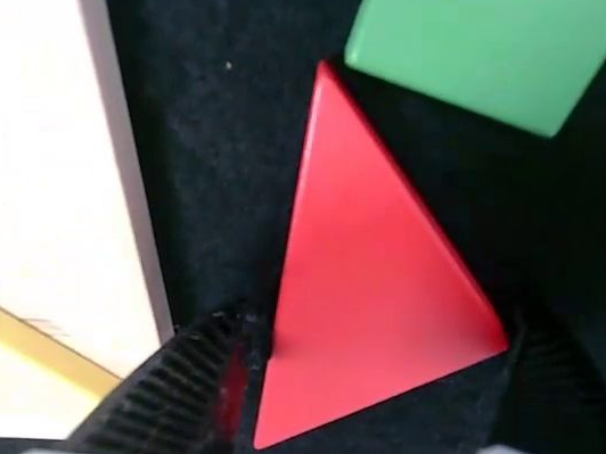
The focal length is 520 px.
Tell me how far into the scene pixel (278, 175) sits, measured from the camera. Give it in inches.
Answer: ~4 inches.
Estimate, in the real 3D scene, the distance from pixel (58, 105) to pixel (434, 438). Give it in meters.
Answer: ~0.12 meters.
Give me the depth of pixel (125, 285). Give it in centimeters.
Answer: ~11 centimeters.
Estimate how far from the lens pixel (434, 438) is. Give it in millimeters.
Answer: ~139 millimeters.
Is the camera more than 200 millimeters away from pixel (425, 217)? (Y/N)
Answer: N.
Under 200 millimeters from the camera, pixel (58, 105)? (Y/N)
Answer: Y.
